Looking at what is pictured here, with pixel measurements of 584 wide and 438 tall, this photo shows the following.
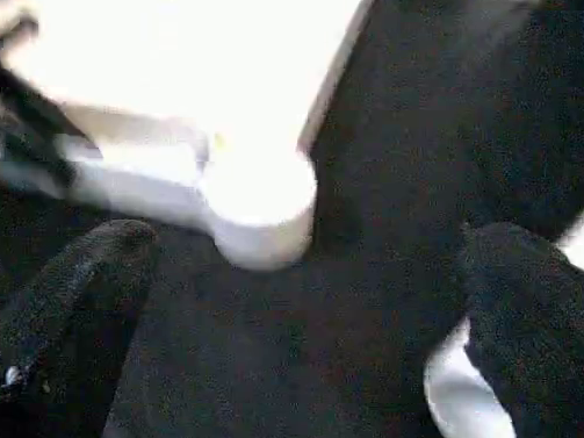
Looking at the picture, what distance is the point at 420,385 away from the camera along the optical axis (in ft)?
0.694

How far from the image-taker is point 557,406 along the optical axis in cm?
7.4

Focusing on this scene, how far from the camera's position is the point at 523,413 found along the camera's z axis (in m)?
0.082

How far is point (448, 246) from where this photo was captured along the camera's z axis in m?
0.273

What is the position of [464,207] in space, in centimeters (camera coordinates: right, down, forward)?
(11.0, -0.8, 29.8)

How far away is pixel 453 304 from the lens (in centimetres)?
24.3

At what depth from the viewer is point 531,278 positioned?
7.9 centimetres

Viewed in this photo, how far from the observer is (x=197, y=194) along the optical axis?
0.276 m

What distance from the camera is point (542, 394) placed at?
77mm

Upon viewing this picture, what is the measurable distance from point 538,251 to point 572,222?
0.241 meters

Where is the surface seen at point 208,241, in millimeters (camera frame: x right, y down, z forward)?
(-51, 13, 280)
